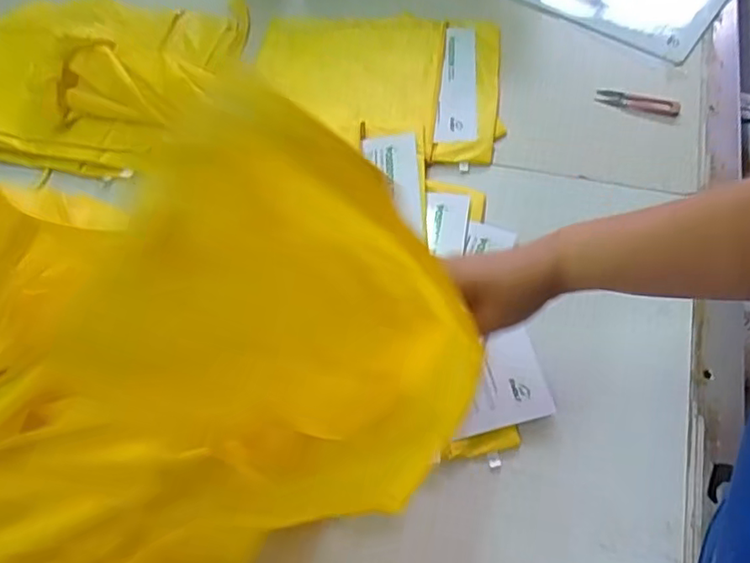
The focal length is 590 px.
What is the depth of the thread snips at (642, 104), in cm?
74.7
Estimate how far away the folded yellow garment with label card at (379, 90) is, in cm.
73.6
